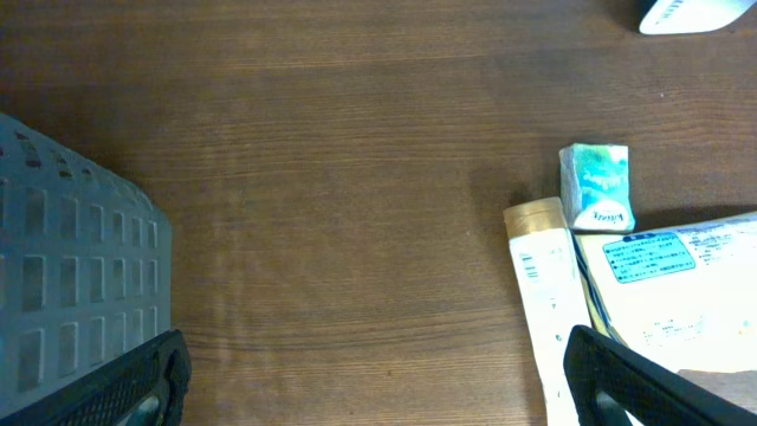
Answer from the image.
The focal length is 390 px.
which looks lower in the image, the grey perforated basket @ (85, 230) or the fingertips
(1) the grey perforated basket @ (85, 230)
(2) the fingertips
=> (2) the fingertips
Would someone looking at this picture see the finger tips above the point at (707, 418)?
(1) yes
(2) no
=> (1) yes
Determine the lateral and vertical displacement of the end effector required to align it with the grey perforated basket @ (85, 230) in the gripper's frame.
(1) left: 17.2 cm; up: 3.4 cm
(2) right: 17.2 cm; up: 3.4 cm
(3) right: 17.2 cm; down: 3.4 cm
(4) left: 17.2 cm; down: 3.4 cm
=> (4) left: 17.2 cm; down: 3.4 cm
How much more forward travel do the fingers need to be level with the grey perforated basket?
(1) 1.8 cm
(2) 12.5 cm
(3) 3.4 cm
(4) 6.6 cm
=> (2) 12.5 cm
